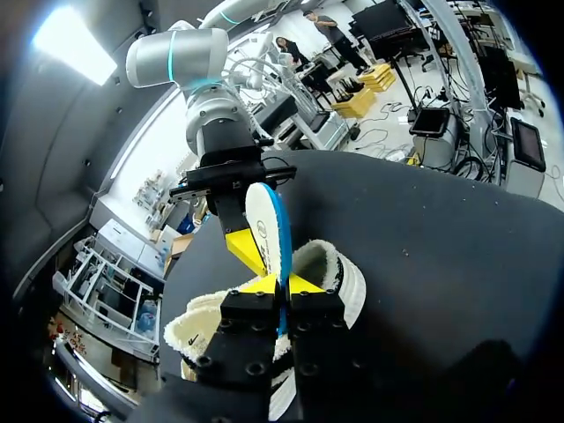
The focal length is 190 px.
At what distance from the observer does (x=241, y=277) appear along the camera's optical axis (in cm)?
28.2

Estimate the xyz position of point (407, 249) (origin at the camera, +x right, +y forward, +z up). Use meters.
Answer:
(0.110, 0.137, -0.038)

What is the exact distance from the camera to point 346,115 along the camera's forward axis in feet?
6.409

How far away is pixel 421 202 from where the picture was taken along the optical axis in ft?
0.490

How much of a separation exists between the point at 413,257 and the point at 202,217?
1.320 metres

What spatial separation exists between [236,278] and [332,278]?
0.214 meters

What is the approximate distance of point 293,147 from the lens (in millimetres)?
2037

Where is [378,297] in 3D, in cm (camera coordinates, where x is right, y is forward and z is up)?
(8.1, 13.1, -7.7)

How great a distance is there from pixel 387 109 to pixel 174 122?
450.6 centimetres

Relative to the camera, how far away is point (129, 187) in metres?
3.589

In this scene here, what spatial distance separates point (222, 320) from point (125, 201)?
5.466 m

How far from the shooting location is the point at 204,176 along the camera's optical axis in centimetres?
15.9

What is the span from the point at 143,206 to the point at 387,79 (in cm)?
578.4

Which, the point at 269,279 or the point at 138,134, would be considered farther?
the point at 138,134

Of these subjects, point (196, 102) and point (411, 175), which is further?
point (196, 102)

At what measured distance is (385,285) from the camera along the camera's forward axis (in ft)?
0.435

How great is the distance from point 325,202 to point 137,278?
3887 mm

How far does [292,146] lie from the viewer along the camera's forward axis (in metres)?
2.034

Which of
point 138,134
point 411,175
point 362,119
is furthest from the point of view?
point 138,134

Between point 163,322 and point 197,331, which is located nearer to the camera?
point 197,331

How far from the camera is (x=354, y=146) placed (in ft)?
5.359

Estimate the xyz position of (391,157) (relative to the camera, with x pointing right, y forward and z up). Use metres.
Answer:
(0.804, 1.189, 0.373)

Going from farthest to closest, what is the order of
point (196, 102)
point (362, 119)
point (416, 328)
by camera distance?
point (362, 119) > point (196, 102) > point (416, 328)
